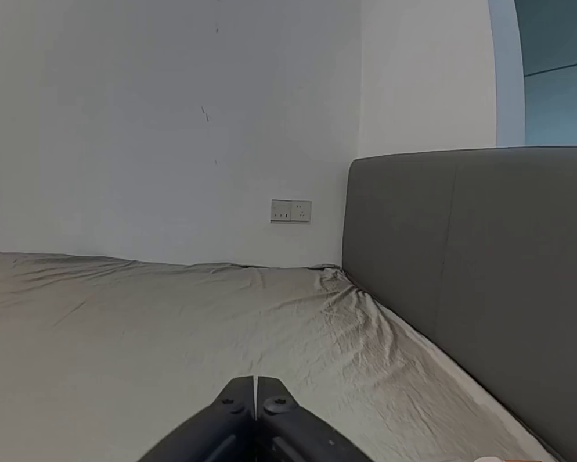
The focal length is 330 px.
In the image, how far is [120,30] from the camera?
1151 mm

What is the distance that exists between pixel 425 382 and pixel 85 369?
71.0cm

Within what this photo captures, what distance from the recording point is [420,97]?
37.20 inches

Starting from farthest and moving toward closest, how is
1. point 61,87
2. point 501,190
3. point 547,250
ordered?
point 61,87, point 501,190, point 547,250

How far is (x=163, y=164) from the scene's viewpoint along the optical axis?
1292mm

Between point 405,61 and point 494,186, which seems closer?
point 494,186

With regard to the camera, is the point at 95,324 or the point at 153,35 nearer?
the point at 95,324

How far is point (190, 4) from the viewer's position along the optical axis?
1192 millimetres

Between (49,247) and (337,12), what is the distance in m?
1.718

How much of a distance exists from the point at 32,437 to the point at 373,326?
2.795ft

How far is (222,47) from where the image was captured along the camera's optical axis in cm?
125.7

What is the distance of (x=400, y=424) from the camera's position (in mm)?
496

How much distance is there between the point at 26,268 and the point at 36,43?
1.046m

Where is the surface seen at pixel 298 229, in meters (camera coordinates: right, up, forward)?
(0.045, 0.005, 1.446)

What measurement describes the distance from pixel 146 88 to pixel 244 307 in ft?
3.238

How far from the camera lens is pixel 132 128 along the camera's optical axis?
1.240 meters

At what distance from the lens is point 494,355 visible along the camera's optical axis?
54.2 cm

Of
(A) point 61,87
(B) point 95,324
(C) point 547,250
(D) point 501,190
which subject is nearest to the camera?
(C) point 547,250

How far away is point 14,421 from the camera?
1.135ft

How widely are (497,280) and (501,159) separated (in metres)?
0.239

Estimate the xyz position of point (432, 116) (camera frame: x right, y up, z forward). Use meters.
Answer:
(0.434, 0.339, 0.892)

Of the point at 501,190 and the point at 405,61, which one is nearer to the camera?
the point at 501,190

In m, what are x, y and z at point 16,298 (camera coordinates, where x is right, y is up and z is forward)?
(-0.832, -0.208, 0.767)
